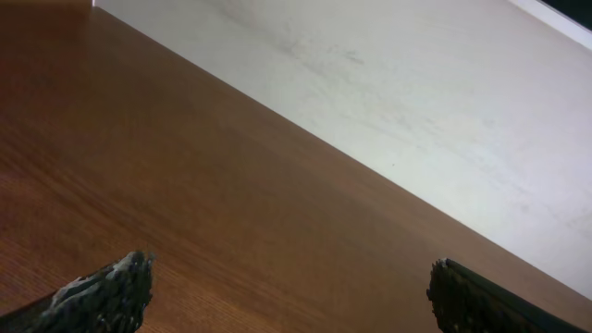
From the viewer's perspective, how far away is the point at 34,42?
421mm

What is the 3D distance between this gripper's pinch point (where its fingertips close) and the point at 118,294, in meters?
0.049

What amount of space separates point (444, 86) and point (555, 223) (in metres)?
0.367

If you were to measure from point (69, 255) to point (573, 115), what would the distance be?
2.393 ft

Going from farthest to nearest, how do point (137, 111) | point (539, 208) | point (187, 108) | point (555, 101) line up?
point (539, 208)
point (555, 101)
point (187, 108)
point (137, 111)

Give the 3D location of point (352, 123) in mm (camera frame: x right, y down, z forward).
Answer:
(113, -88, 604)

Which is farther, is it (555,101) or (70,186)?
(555,101)

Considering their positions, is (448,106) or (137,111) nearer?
(137,111)

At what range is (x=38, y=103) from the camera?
335 mm

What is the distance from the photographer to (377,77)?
55.7 centimetres

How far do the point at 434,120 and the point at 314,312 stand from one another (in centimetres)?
43.2

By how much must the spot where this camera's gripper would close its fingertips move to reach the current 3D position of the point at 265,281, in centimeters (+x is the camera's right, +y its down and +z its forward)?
(-3.0, 7.9, 20.1)

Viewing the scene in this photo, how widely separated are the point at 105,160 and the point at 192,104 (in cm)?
20.6

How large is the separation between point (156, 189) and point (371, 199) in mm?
355

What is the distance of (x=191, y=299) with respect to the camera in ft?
0.815

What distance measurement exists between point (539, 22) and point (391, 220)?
0.393 meters

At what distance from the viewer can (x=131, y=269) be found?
0.085 metres

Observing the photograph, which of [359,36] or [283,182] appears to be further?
[359,36]

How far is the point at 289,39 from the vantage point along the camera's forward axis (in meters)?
0.562

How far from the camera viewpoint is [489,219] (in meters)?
0.625

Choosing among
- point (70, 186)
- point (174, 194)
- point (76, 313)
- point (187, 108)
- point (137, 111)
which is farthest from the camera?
point (187, 108)

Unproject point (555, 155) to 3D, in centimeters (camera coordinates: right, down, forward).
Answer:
(47.6, -2.1, 54.6)

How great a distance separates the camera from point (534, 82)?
0.506 m

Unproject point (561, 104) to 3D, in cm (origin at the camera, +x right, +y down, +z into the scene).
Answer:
(45.5, -10.7, 51.1)

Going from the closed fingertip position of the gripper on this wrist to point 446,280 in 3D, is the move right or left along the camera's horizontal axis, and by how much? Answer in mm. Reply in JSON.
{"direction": "right", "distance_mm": 46}

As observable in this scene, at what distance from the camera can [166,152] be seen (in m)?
0.375

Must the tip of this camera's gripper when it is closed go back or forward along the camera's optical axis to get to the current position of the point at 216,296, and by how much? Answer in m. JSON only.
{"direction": "forward", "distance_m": 0.166}
